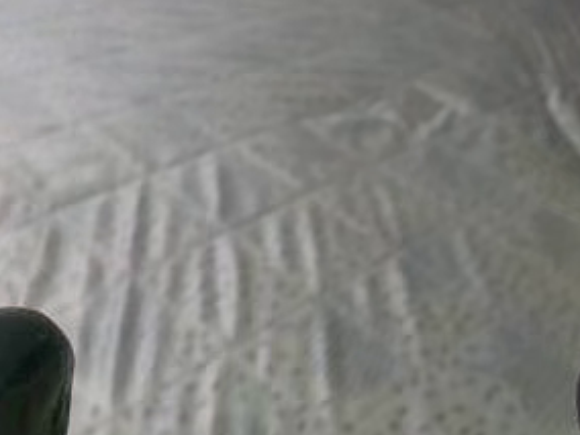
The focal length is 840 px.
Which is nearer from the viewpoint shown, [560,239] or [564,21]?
[560,239]

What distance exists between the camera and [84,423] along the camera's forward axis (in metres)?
0.502

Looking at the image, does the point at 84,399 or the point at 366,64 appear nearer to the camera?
the point at 84,399

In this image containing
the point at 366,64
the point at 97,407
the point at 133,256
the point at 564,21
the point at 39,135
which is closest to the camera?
the point at 97,407

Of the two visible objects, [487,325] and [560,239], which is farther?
[560,239]

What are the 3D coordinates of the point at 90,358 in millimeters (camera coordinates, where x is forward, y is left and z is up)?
(545, 133, -94)

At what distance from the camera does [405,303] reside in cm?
65.0

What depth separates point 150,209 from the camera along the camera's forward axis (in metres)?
0.686

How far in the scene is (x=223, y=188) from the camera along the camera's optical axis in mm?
726

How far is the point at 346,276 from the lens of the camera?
2.170 feet

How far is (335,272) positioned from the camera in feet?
2.178

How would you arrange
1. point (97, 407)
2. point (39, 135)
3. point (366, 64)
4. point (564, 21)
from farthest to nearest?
point (564, 21), point (366, 64), point (39, 135), point (97, 407)

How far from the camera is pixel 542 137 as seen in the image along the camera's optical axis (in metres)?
0.914

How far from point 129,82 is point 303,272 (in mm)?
310

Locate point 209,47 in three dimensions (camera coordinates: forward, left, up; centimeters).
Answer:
(93.4, 8.9, 18.5)

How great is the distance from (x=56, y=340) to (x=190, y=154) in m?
0.672

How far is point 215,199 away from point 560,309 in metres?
0.303

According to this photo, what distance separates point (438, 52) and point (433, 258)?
1.326 ft

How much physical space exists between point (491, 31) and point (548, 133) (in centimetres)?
23.7

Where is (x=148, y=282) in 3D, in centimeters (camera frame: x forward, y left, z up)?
(61.3, 10.6, -4.9)

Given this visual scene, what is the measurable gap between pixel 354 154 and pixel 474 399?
30.8 centimetres

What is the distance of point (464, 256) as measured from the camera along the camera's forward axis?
2.349 feet

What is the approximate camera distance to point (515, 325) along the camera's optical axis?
654mm
